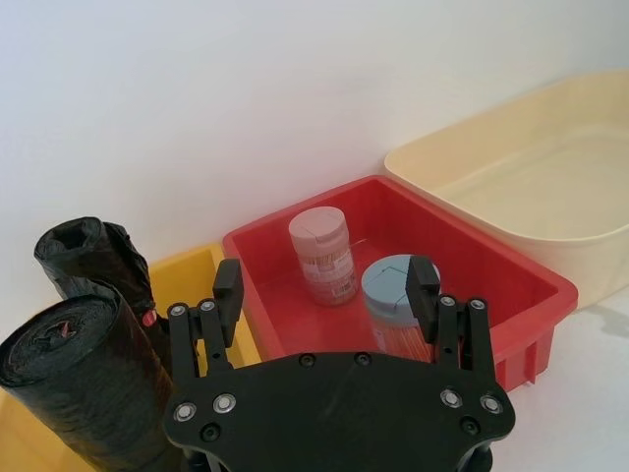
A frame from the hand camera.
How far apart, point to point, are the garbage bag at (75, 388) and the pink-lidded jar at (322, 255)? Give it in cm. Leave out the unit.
22.4
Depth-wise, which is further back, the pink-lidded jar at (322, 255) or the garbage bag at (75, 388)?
pink-lidded jar
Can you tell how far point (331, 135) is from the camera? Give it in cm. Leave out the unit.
41.6
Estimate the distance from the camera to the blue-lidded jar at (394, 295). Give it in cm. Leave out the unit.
24.1
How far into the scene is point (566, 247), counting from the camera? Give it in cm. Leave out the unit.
26.5
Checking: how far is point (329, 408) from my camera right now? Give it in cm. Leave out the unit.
10.3
